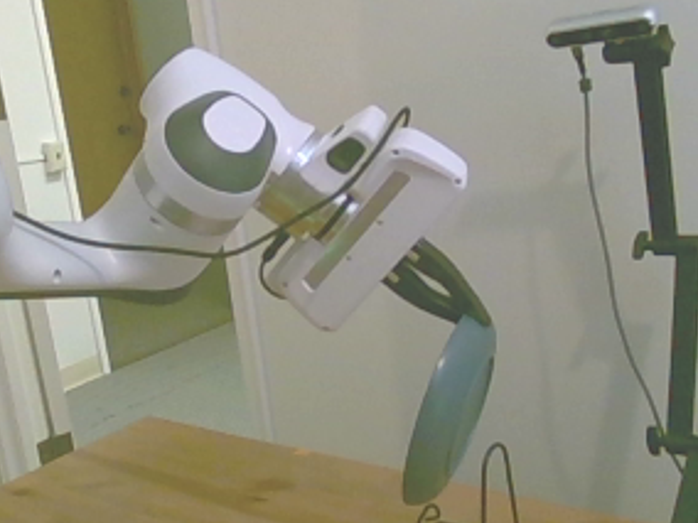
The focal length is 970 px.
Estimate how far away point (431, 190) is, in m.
0.789
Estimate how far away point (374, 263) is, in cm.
83.4
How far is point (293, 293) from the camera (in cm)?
86.9
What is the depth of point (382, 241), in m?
0.822
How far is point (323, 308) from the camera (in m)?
0.868
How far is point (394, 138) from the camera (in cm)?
77.3
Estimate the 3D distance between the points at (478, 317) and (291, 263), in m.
0.170
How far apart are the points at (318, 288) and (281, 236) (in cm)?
5.6
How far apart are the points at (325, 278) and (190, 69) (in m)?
0.213
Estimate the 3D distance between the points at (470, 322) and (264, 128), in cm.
25.4
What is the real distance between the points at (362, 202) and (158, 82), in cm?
19.4
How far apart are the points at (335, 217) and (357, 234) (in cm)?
2.9
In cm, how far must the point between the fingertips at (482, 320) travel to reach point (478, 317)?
1.4
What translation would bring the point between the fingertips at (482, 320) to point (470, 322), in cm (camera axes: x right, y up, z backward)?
-1.2, -0.2, 0.8
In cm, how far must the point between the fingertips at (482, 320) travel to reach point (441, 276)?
6.0
